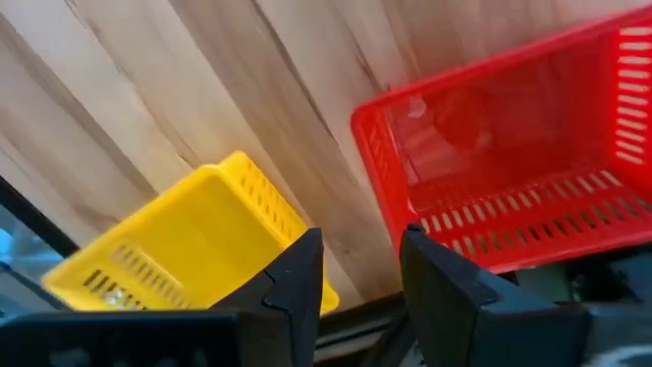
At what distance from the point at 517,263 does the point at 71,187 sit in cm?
29.9

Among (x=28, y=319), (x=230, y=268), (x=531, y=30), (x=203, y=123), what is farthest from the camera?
(x=230, y=268)

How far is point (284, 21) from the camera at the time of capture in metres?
0.177

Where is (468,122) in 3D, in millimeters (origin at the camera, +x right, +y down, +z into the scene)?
(82, -37, 198)

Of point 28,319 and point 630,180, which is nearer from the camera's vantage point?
point 28,319

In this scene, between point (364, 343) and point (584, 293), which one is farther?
point (364, 343)

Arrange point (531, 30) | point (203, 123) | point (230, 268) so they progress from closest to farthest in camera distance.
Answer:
point (531, 30), point (203, 123), point (230, 268)

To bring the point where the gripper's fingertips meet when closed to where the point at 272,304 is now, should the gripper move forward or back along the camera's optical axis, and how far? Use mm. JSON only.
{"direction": "back", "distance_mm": 51}

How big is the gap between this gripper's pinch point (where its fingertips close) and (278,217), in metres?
0.098

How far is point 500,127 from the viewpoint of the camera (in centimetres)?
19.8

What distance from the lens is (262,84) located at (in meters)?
0.194

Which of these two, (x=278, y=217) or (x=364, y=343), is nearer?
(x=278, y=217)

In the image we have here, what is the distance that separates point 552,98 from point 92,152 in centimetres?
29.3

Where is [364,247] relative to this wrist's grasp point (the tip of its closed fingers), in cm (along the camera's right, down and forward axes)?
(1.4, 2.9, 14.0)

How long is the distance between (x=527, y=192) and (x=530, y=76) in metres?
0.073

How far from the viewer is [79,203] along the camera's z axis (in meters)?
0.242

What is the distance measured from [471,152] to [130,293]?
10.26 inches

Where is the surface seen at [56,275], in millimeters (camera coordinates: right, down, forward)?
(-171, 57, 203)

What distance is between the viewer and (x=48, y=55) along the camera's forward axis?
19.1 centimetres

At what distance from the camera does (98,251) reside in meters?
0.206

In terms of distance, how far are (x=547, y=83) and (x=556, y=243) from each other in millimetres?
90

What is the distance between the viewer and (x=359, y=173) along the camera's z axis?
0.219 m

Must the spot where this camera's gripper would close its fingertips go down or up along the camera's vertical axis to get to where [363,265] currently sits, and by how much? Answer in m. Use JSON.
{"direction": "down", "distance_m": 0.044}

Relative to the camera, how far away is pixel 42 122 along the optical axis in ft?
0.696

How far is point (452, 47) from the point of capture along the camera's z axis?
7.06 inches

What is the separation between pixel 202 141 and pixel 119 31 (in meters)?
0.074

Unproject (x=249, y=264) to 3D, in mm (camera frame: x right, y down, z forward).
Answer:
(-65, 63, 259)
